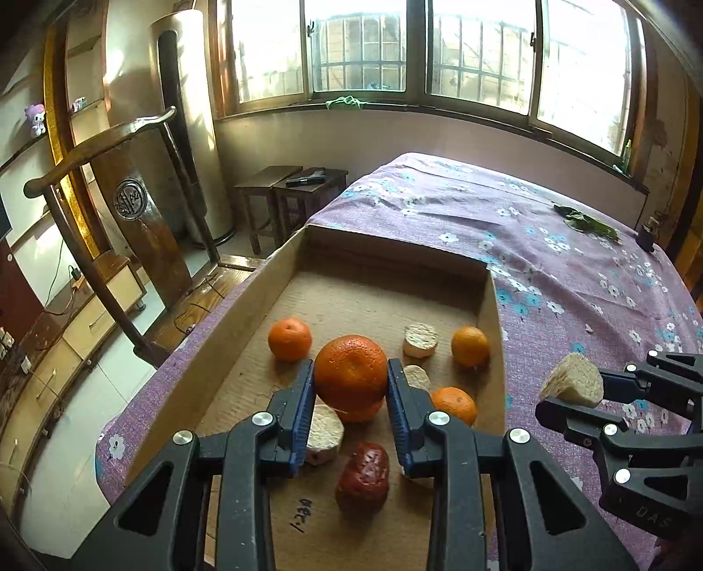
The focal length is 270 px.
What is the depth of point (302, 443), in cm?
7.9
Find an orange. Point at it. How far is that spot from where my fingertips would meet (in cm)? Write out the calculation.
Where the fingertips would meet: at (350, 366), depth ~ 13.1 cm
Orange: at (289, 336), depth ~ 19.3 cm
Ahead = object depth - fingertip depth = 19.3 - 13.1 = 6.2 cm
Right of the fingertips ~ -4.5 cm
Down from the fingertips ~ -0.6 cm
Straight-line distance = sqrt(ahead**2 + right**2 + down**2) = sqrt(6.2**2 + (-4.5)**2 + (-0.6)**2) = 7.7 cm
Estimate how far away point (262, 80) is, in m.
1.35
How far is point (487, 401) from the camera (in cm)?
16.9
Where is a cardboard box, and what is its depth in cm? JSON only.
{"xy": [345, 282], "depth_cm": 27.4}
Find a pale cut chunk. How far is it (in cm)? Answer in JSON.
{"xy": [574, 381], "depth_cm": 9.9}
